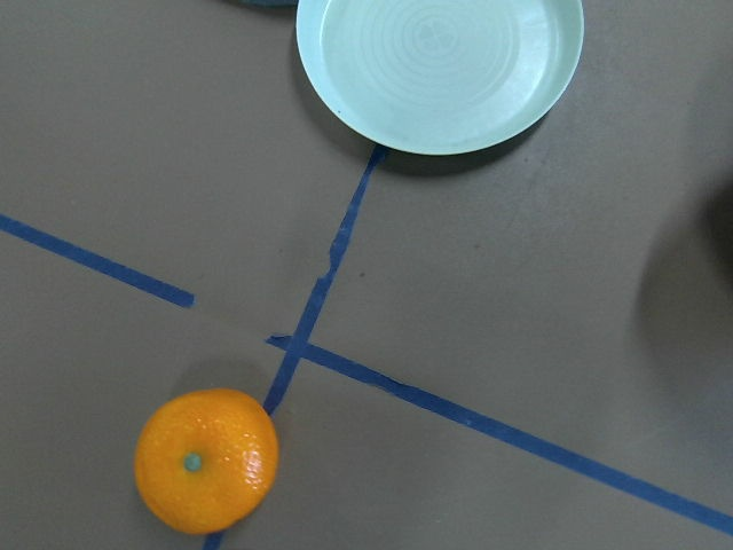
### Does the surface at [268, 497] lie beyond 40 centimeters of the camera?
no

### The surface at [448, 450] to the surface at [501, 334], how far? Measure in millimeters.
77 millimeters

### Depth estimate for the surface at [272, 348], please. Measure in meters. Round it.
Roughly 0.33 meters.

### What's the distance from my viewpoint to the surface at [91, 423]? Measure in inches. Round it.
About 13 inches.

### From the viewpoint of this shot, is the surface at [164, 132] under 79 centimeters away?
yes

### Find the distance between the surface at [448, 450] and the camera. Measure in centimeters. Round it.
About 31 centimeters from the camera.

